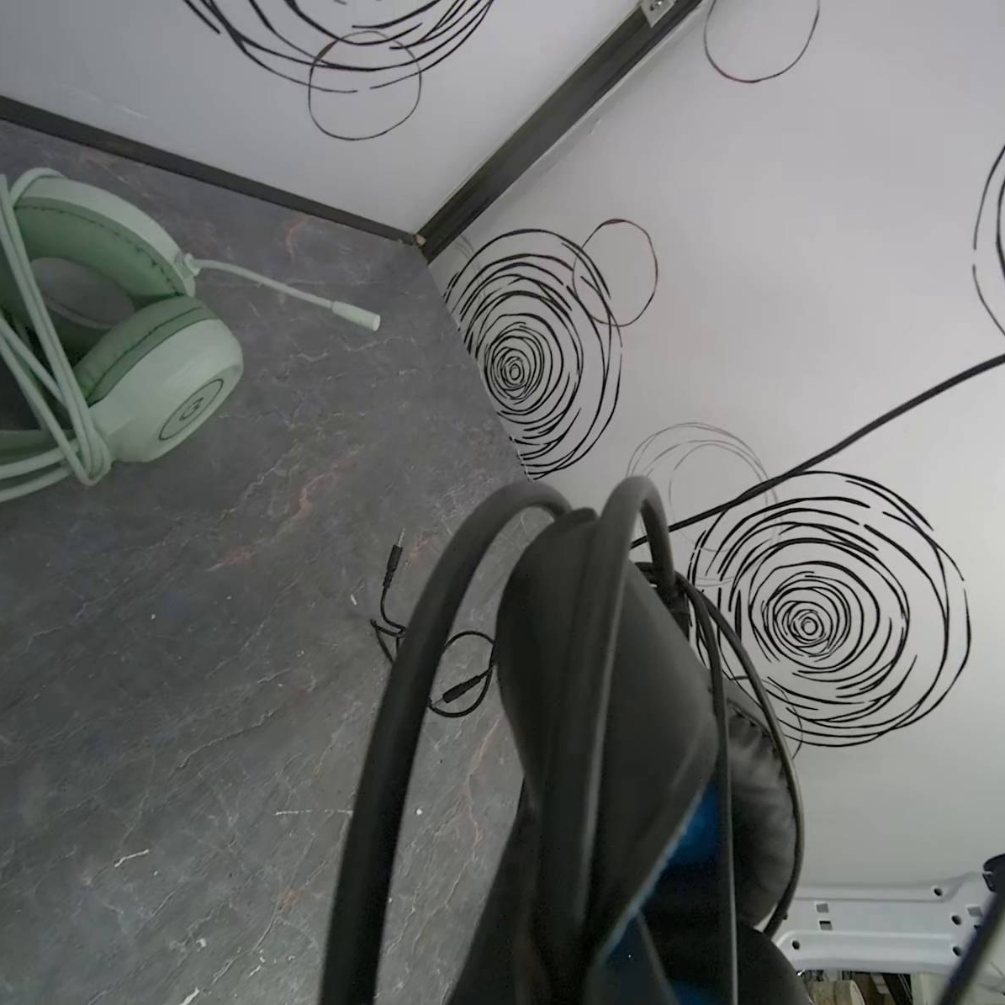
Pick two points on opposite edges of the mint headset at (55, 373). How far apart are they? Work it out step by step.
Actual span ≈ 15.7 cm
Endpoints: (45, 486), (74, 181)
Span in pixels = sqrt((74 - 45)^2 + (486 - 181)^2) = 306 px
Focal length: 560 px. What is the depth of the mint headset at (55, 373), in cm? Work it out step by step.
Distance from the camera = focal length * actual span / span in pixels = 560 * 15.7 / 306 = 28.7 cm
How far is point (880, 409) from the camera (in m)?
0.623
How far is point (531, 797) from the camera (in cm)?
9.0
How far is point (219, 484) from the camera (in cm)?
41.3
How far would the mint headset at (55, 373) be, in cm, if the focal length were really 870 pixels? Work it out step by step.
Distance from the camera = focal length * actual span / span in pixels = 870 * 15.7 / 306 = 44.6 cm
